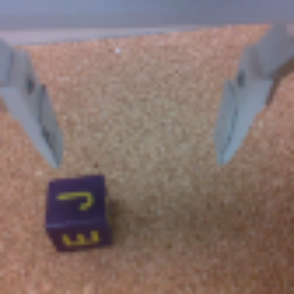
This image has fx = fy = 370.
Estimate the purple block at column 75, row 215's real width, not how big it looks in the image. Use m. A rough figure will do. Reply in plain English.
Edge to edge, the purple block at column 75, row 215 spans 0.03 meters.
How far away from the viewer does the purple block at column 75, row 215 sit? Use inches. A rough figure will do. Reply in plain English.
The distance between the lens and the purple block at column 75, row 215 is 9 inches.
